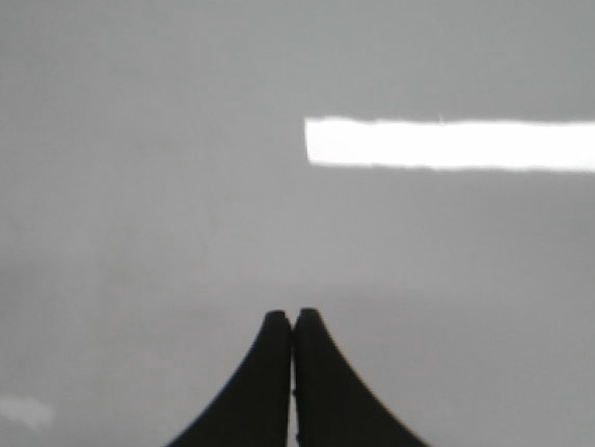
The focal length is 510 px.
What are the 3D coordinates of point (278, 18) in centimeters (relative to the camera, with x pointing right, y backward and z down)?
(-0.9, -24.2, -9.8)

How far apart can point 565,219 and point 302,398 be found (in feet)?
0.506

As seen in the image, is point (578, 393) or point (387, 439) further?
point (578, 393)

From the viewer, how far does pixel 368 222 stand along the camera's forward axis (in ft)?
0.679

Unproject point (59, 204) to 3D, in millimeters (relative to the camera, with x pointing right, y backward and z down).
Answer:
(-109, -234, -9)

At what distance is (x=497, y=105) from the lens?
21.1 cm

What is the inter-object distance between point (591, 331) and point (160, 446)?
0.163 metres

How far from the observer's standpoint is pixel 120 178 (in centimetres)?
23.3

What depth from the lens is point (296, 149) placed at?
0.222 meters

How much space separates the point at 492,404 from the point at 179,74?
7.63 inches

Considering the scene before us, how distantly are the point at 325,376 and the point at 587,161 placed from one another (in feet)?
0.540

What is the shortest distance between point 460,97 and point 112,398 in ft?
0.617

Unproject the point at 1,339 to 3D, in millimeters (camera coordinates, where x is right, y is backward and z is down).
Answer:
(-127, -221, 50)

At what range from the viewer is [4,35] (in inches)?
10.53

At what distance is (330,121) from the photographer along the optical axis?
0.731ft

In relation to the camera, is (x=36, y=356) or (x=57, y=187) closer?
(x=36, y=356)

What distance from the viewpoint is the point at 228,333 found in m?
0.205

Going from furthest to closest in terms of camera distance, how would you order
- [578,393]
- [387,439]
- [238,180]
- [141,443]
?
[238,180], [141,443], [578,393], [387,439]

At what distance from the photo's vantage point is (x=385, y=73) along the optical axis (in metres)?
0.224

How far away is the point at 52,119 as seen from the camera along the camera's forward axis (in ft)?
0.815

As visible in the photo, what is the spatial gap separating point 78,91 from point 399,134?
6.20 inches

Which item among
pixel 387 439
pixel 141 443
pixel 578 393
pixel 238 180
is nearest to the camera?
pixel 387 439
